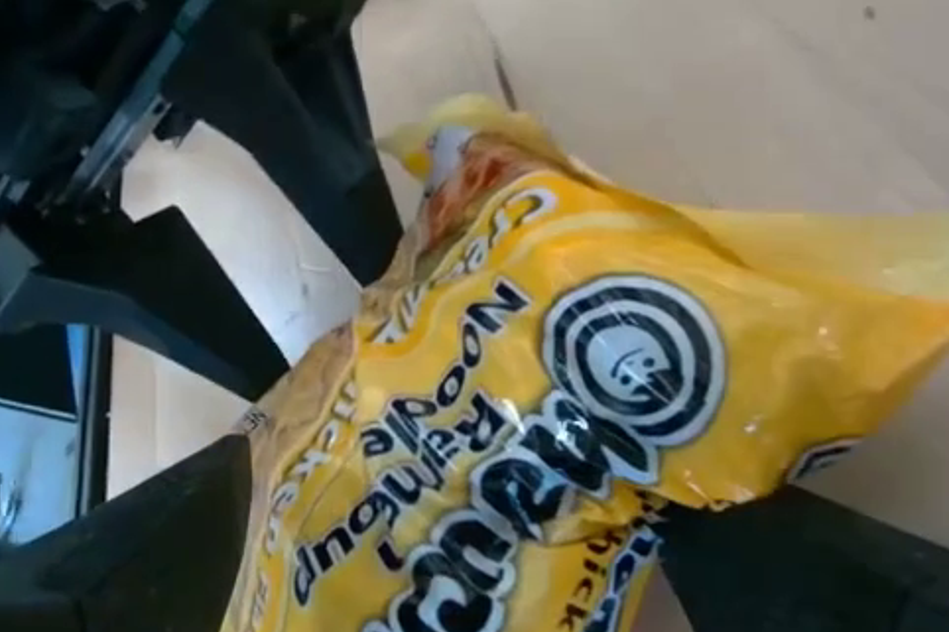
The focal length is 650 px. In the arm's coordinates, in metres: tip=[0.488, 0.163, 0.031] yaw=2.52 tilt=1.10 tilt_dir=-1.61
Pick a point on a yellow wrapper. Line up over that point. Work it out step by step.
Yellow wrapper: at (591, 469)
Where the gripper would land: (455, 457)
Gap right in the image ≈ 0.027 m
Gap up in the image ≈ -0.009 m
Image right, in the arm's axes = (cos(yaw), sin(yaw)) = (cos(2.52), sin(2.52)) = (-0.813, 0.582)
Image up, in the arm's axes = (-sin(yaw), cos(yaw)) = (-0.582, -0.813)
Move = gap right · image right + gap up · image up = 0.027 · (-0.813, 0.582) + (-0.009) · (-0.582, -0.813) = (-0.017, 0.023) m
Goal = tip + move = (0.488, 0.163) + (-0.017, 0.023) = (0.471, 0.186) m
Distance to move = √((-0.017)² + 0.023²) = 0.029 m
Lined up before moving (within 0.02 m)? 0.029 ≥ 0.02, so no
